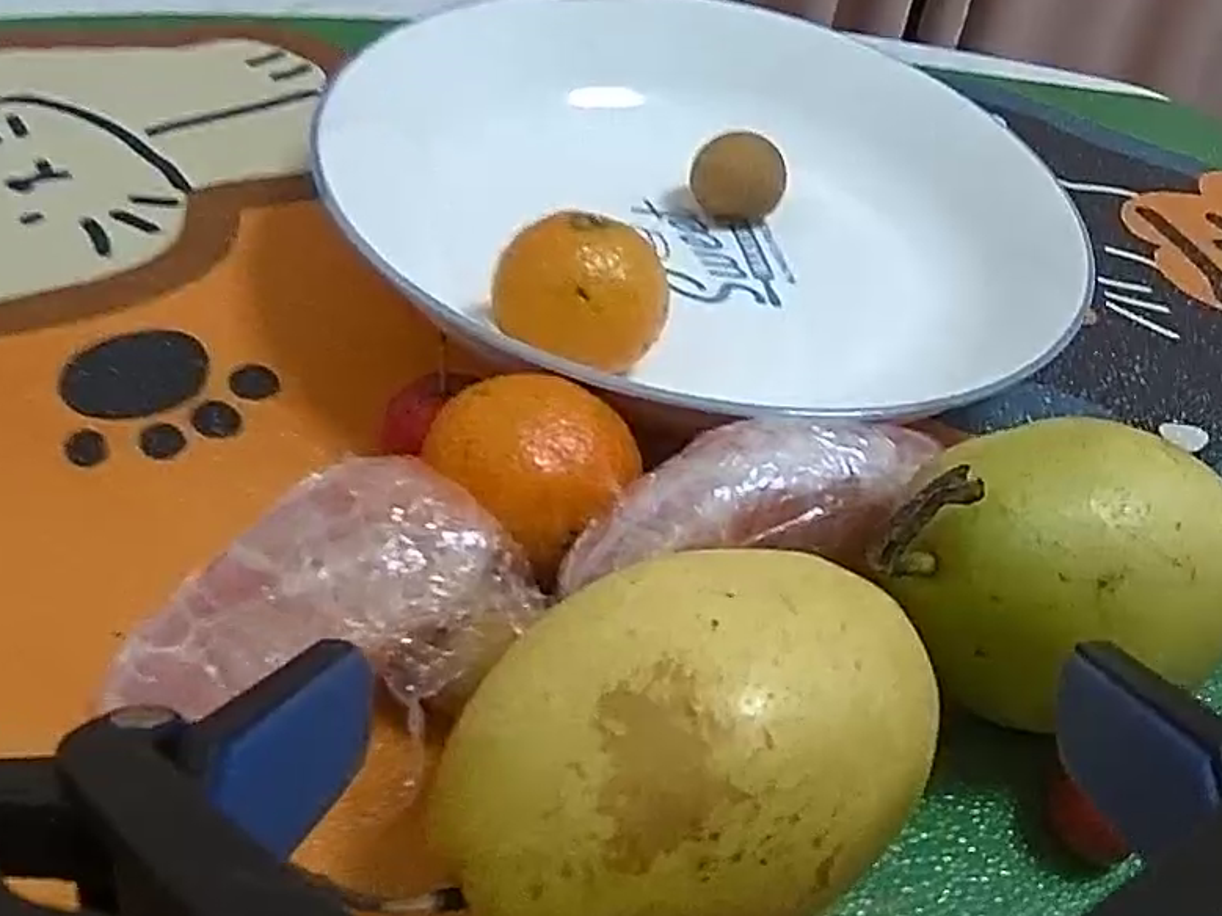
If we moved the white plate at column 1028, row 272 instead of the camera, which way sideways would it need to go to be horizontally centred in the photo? Left
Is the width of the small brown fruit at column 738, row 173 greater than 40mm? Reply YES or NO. NO
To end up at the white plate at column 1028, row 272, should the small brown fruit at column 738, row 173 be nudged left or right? Right
